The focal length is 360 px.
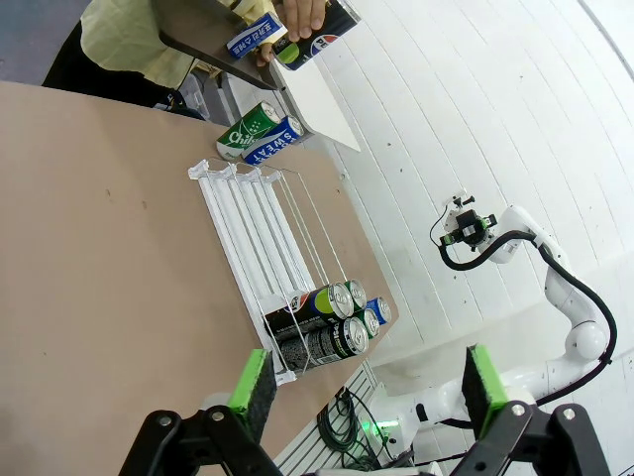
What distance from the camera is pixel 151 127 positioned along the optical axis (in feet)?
1.712

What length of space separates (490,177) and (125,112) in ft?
5.761

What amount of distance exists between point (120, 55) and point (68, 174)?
34.1 centimetres

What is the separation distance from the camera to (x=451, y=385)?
91.9cm

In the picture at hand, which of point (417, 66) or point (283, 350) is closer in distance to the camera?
point (283, 350)

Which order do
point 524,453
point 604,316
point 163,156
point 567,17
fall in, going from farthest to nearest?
point 567,17 > point 604,316 > point 163,156 > point 524,453

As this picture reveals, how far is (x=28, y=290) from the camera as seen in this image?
276 mm

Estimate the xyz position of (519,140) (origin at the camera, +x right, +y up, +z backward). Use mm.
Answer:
(1073, 541, -1644)

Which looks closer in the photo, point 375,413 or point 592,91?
point 375,413

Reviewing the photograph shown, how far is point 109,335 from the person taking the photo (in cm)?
34.0

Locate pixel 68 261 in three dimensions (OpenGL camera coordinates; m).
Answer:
(-0.273, -0.021, -0.330)

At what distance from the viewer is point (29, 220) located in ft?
0.984

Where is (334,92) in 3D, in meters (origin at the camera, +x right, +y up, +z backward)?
(0.108, 0.929, -2.101)

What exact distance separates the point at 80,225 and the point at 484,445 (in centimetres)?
43.4

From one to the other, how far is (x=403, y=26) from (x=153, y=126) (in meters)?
1.909

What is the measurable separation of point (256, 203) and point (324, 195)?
35.5 cm

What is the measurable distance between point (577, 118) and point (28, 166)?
2.156m

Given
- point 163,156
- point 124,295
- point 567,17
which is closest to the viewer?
point 124,295

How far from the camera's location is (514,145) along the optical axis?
1659 mm

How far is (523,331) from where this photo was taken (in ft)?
5.538

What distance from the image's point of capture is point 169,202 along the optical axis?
50.0 cm

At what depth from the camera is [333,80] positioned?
2099mm

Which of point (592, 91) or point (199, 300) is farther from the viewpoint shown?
point (592, 91)
